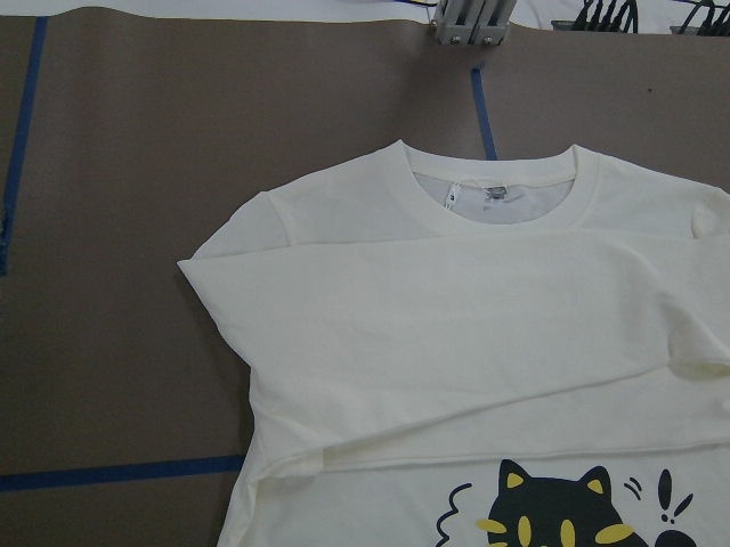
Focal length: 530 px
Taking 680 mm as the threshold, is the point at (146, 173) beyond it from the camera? no
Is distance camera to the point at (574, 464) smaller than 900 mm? yes
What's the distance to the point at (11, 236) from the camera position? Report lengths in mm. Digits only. 397
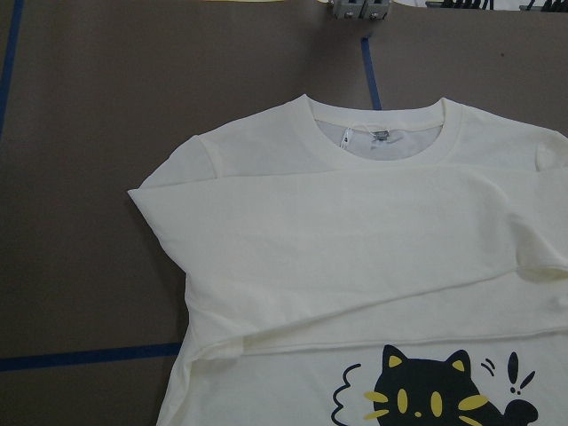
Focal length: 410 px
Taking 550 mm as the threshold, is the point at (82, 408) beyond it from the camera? no
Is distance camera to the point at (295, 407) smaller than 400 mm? yes
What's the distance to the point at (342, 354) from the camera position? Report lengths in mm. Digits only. 365
